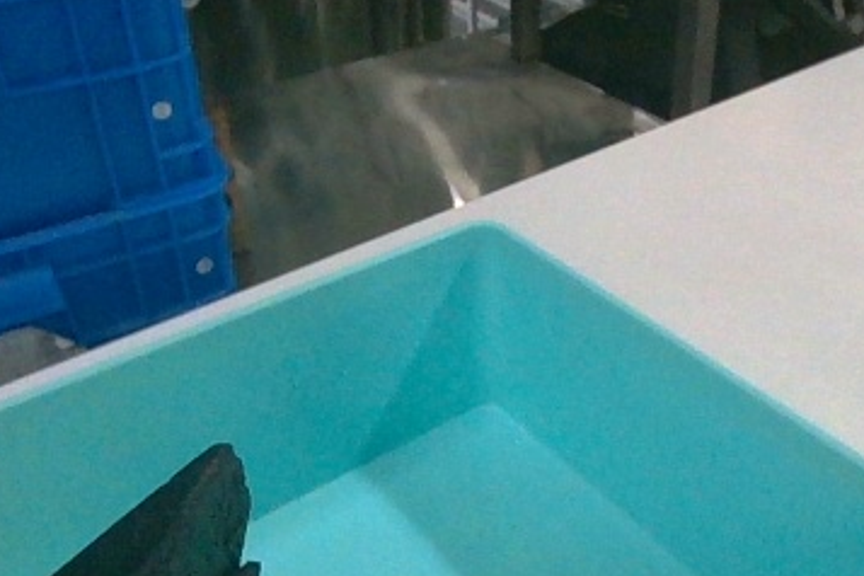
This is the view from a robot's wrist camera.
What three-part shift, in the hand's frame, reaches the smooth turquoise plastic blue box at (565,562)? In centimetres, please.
1.0 left, 24.3 down, 19.8 forward

